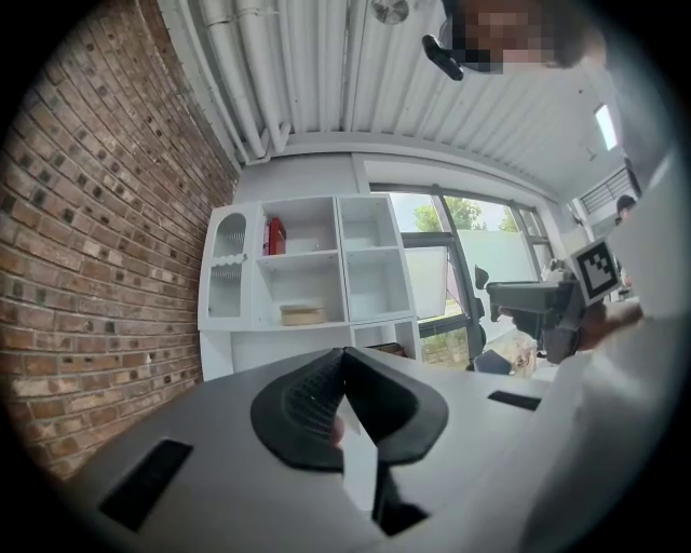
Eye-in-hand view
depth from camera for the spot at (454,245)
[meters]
1.554
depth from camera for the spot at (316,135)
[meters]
1.243
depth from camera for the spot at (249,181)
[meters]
1.208
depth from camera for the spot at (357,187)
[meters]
1.272
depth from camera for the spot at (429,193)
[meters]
1.751
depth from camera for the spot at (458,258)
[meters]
1.515
